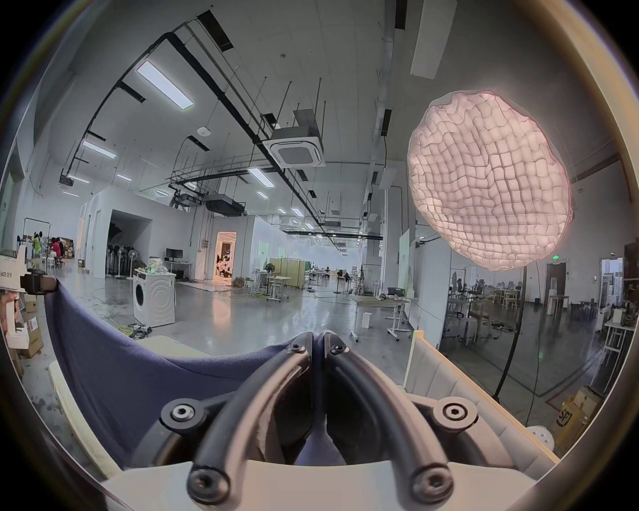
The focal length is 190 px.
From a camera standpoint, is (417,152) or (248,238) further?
(248,238)

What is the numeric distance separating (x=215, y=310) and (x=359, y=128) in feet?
20.367

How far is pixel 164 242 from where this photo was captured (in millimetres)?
6020

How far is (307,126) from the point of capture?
2.847m

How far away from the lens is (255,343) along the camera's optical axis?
2528 mm

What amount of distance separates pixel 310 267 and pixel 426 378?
7097mm

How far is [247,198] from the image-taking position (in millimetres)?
8116

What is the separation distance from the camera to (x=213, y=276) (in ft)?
24.639

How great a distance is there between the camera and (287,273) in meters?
7.540

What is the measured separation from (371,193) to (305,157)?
474.0cm

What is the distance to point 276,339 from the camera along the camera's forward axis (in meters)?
2.815

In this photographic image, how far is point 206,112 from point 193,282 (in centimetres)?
630.1

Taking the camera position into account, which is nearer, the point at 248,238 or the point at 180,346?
the point at 180,346

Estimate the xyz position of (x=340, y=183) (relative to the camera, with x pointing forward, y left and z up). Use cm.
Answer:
(804.7, -93.1, 323.6)

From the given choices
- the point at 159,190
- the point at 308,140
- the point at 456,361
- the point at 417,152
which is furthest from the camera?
the point at 159,190

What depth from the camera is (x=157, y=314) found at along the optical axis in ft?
6.903

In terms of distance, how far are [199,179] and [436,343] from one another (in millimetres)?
7468

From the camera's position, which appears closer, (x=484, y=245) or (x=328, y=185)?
(x=484, y=245)

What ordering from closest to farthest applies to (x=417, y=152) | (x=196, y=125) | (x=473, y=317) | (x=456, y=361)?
1. (x=417, y=152)
2. (x=456, y=361)
3. (x=473, y=317)
4. (x=196, y=125)

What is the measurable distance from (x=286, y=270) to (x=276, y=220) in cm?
233.6

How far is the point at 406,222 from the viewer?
594.5 centimetres

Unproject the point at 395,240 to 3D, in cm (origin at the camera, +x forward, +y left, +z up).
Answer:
(598.1, -254.1, 50.0)

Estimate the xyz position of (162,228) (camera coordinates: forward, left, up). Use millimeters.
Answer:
(5872, 6396, 1107)
